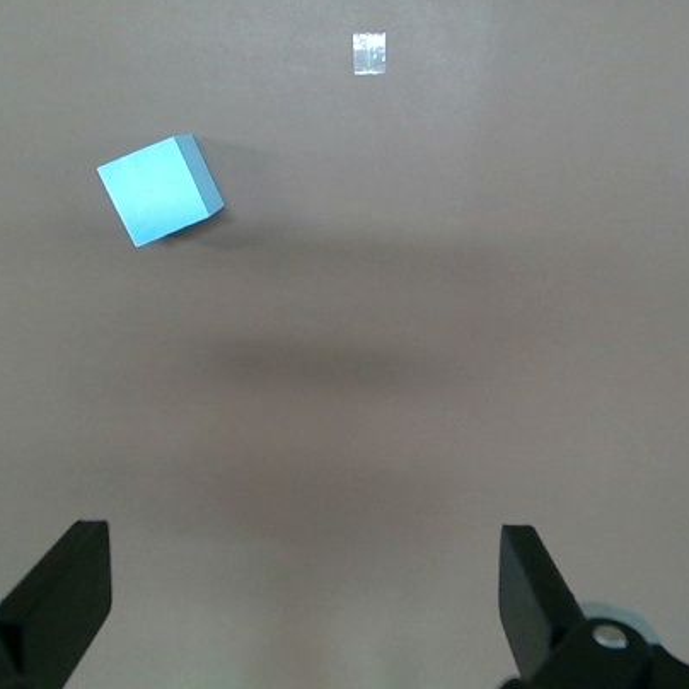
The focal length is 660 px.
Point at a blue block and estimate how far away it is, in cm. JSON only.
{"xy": [161, 186], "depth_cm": 46.7}
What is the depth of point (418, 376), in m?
0.568
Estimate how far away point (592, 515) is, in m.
0.609
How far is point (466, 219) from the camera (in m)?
0.534
